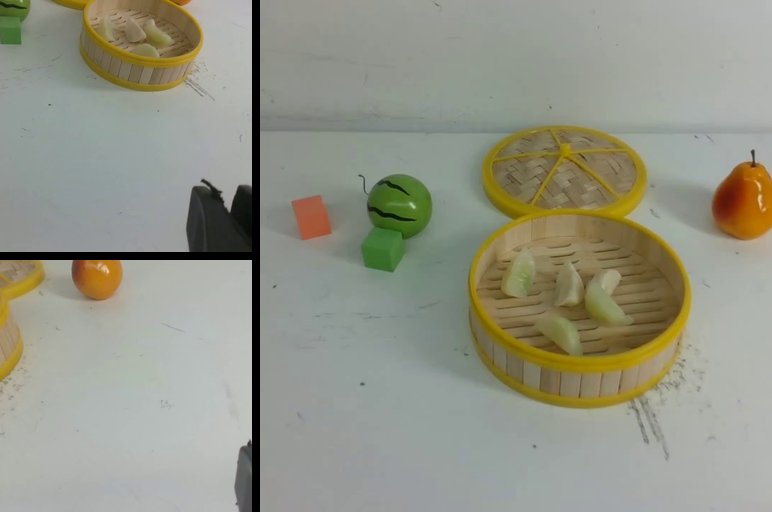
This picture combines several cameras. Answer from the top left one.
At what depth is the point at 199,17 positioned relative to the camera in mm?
772

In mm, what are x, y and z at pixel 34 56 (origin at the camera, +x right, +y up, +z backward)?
(-161, 123, -546)

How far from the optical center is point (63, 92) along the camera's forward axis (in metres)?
0.505

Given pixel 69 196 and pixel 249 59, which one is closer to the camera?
pixel 69 196

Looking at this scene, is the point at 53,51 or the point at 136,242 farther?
the point at 53,51

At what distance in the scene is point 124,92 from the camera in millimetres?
539

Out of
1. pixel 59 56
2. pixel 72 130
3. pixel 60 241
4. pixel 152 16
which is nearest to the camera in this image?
pixel 60 241

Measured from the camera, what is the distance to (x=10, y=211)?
0.357m

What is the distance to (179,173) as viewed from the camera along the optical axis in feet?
1.479

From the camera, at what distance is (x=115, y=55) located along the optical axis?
1.677 ft

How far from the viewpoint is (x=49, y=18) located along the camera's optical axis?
633 millimetres

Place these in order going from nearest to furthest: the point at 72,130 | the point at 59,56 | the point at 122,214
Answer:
1. the point at 122,214
2. the point at 72,130
3. the point at 59,56

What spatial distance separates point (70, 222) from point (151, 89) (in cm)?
27.8

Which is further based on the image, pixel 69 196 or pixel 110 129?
pixel 110 129

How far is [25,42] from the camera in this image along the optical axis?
0.566 m

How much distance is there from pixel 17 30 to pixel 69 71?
0.379 ft

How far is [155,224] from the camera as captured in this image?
0.391 meters

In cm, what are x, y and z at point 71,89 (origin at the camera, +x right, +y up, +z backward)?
(-9.0, 5.9, -51.2)

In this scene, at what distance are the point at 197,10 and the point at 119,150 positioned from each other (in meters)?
0.499

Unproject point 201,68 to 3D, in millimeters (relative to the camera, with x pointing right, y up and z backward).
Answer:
(146, 112, -635)

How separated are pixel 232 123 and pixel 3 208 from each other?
1.261 feet

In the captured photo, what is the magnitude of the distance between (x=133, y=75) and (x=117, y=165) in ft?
0.552

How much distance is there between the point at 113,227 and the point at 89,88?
0.241 meters
